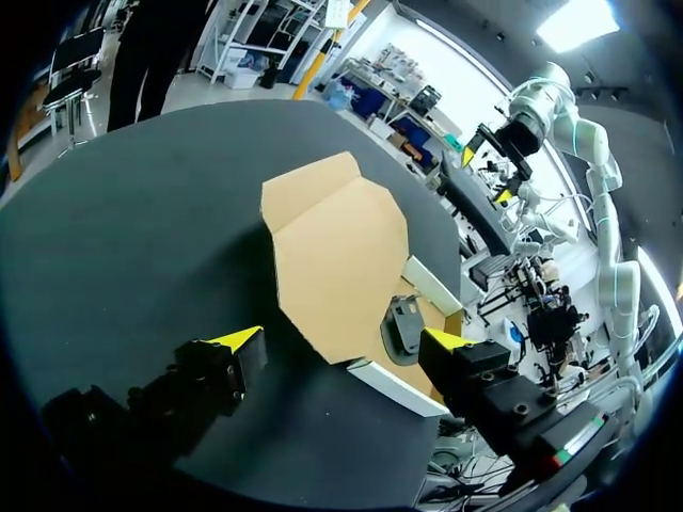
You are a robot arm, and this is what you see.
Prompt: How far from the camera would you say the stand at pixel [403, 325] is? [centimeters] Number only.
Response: 27.0

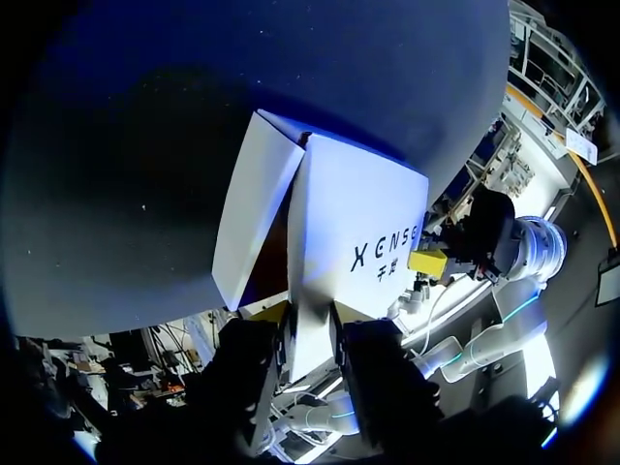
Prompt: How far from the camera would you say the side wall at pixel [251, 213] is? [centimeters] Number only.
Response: 9.9

